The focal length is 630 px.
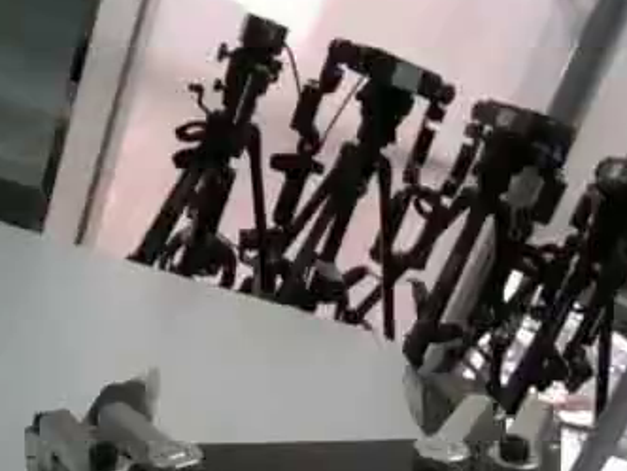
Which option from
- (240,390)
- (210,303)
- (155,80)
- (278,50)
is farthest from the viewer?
(155,80)

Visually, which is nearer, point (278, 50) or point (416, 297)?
point (278, 50)

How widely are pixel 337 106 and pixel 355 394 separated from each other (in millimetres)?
889

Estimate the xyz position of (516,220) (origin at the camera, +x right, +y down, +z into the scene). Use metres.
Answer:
(0.364, -0.026, 1.155)

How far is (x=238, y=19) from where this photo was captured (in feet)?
4.631

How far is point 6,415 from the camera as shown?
0.315 m

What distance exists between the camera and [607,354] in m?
1.323

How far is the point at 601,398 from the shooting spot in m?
1.353

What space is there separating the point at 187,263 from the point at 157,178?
1.356ft

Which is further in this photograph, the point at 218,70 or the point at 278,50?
the point at 218,70

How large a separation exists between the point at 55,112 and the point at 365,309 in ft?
2.587

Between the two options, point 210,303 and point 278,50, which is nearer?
point 210,303

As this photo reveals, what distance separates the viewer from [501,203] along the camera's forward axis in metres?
1.264

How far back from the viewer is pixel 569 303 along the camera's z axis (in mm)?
1314

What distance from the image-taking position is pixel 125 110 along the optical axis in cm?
135.0

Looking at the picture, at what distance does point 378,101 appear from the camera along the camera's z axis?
118.4 centimetres

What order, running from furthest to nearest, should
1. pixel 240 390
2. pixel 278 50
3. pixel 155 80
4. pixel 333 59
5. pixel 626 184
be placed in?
pixel 155 80 → pixel 626 184 → pixel 333 59 → pixel 278 50 → pixel 240 390

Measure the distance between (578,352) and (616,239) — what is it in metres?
0.233

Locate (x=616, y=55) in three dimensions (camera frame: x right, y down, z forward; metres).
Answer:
(0.768, -0.454, 1.649)

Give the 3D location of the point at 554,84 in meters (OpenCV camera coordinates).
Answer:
(0.627, -0.393, 1.687)

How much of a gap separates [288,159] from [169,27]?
478mm

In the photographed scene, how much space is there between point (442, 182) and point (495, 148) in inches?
9.26

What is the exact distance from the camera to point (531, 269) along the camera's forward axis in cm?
127.3
